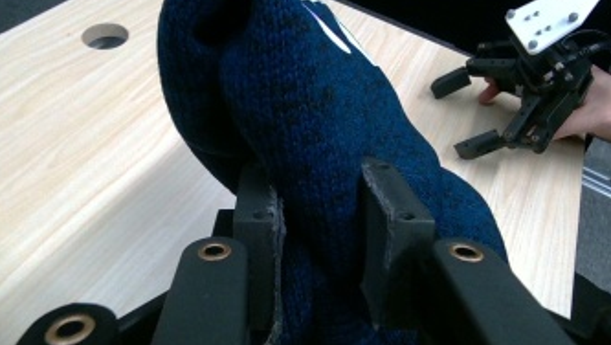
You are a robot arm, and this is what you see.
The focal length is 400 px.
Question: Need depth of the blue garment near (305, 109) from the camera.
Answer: 0.084 m.

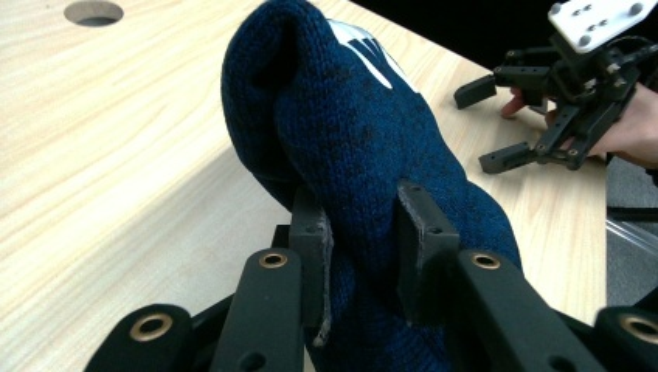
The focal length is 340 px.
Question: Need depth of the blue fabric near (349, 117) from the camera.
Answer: 0.084 m.

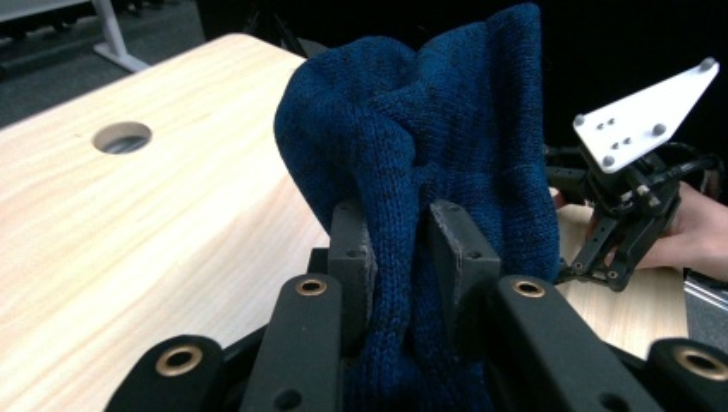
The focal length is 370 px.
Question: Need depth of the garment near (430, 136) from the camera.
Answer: 0.105 m.

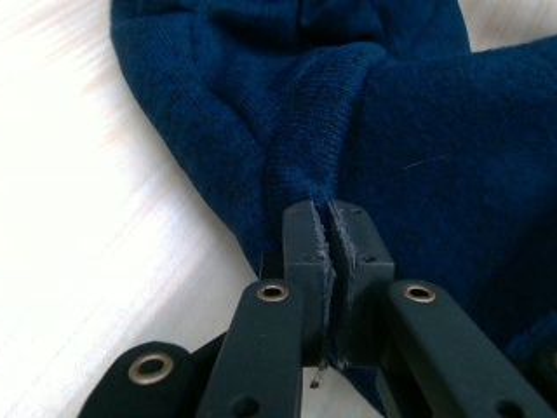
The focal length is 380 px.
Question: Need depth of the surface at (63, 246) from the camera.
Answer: 0.151 m.

